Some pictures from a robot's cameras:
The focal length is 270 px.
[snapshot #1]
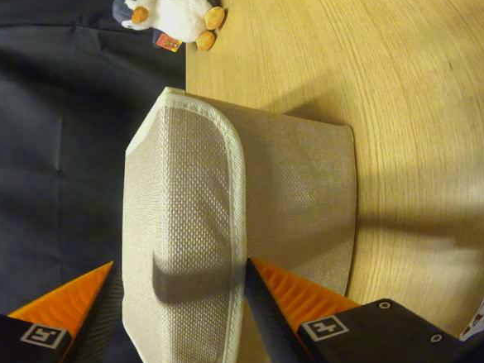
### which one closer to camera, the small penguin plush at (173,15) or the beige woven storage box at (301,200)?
beige woven storage box

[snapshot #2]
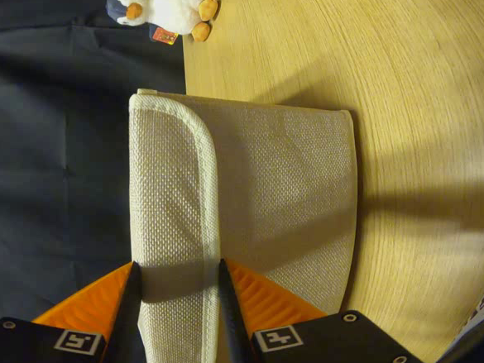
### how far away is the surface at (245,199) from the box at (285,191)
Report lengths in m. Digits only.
0.032

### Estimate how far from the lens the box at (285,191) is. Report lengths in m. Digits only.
0.181

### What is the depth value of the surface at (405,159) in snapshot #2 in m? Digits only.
0.206

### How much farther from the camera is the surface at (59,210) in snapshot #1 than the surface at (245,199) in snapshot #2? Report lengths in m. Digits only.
0.598

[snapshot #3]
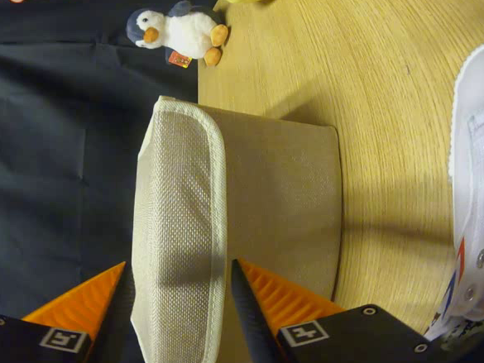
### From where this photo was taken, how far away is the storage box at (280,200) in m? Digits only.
0.204

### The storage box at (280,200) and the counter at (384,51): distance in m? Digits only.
0.178

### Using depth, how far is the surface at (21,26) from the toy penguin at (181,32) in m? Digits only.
0.794

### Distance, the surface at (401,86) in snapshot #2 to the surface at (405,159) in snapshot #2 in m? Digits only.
0.070

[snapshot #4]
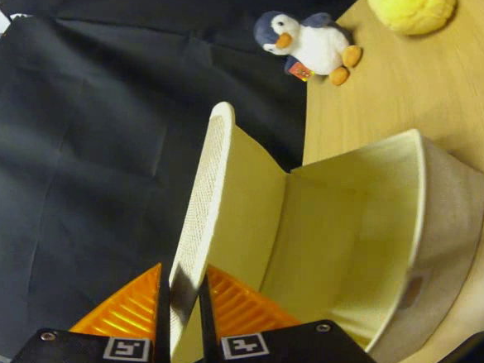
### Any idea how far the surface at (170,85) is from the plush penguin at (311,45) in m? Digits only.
0.620

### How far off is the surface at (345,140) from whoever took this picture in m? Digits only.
0.533

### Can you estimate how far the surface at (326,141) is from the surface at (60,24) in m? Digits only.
1.165

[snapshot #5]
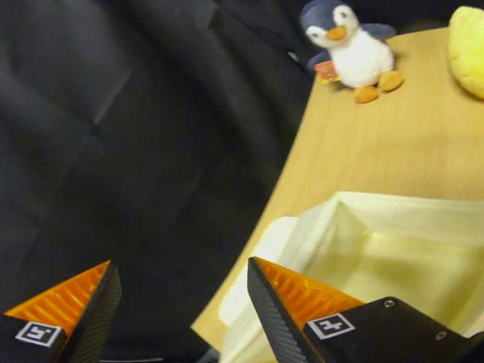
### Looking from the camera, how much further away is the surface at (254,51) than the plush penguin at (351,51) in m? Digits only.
0.411

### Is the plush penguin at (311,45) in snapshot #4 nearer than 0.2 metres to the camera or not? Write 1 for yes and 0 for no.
0

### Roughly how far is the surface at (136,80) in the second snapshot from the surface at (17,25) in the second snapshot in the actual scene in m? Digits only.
0.568

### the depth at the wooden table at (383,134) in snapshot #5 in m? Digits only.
0.433

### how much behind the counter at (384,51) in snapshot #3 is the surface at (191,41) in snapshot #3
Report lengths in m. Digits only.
0.300

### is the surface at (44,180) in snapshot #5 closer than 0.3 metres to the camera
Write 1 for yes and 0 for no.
0

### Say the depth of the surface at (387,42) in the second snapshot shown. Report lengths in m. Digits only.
0.188

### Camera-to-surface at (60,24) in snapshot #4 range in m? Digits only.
0.775

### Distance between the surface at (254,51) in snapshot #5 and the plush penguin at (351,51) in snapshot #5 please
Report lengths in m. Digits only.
0.501

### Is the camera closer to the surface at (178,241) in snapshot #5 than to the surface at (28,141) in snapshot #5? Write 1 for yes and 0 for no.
0

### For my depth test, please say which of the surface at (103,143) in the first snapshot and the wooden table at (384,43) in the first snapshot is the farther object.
surface at (103,143) in the first snapshot

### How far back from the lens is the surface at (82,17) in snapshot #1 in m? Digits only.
0.666

